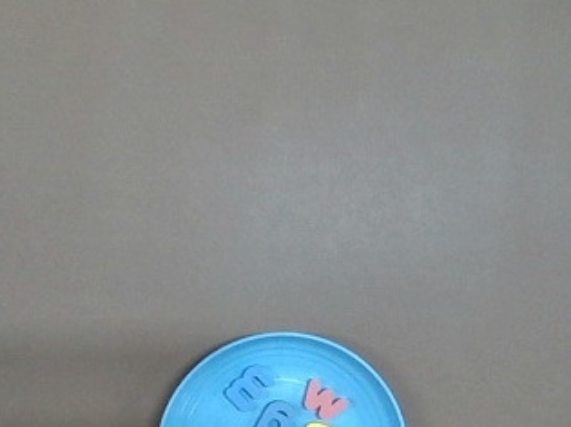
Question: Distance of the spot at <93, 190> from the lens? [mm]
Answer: Roughly 557 millimeters.

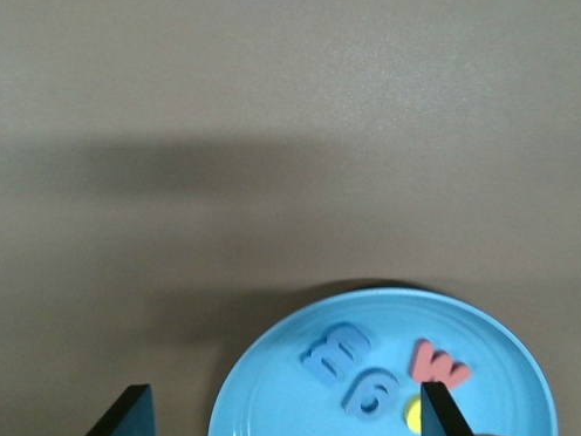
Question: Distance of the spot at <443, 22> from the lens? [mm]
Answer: Roughly 227 millimeters.

